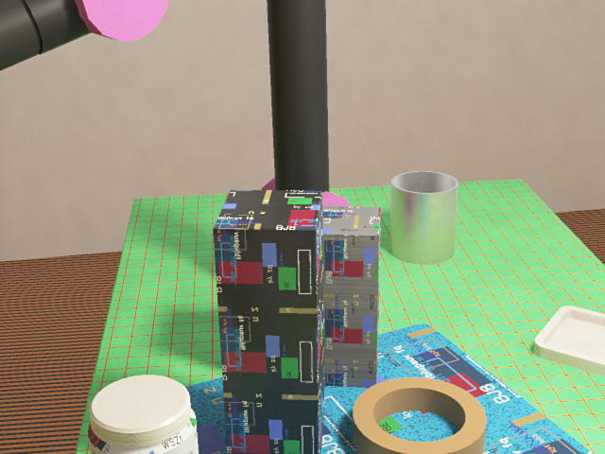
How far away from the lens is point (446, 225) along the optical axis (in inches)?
40.40

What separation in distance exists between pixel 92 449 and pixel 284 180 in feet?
1.258

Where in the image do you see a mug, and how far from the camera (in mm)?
(423, 217), 1014 mm

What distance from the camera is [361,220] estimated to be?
0.765 metres

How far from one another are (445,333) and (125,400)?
39.4cm

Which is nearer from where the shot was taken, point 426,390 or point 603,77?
point 426,390

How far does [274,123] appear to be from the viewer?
2.888 feet

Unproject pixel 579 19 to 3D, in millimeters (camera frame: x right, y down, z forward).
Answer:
(975, -729, 3061)

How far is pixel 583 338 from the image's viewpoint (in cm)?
86.9

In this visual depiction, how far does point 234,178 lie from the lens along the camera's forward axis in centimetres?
306.0

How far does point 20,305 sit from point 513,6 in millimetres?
1918

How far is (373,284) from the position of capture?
755 mm

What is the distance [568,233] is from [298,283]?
23.64 inches

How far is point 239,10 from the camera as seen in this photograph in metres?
2.842

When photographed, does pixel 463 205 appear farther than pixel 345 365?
Yes

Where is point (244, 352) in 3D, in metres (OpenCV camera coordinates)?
(-0.043, 0.094, 0.651)

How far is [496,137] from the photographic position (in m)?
3.179

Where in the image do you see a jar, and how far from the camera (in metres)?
(143,418), 0.580 metres

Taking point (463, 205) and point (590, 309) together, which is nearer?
point (590, 309)
